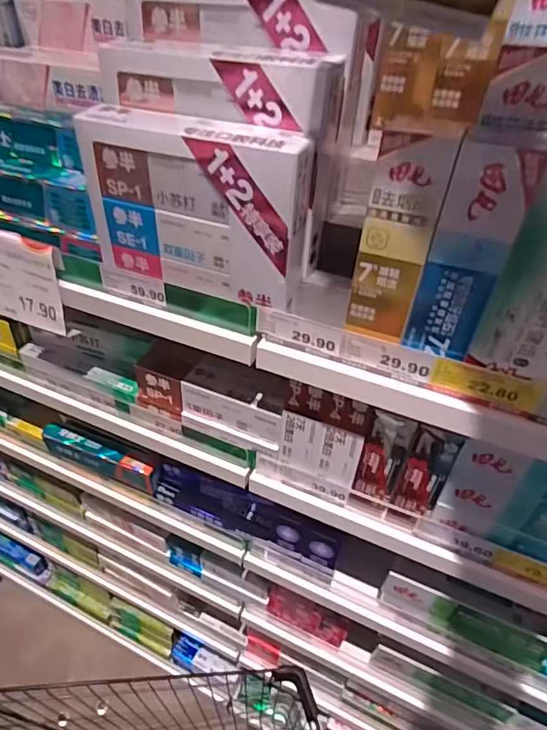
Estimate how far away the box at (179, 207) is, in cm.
50.6
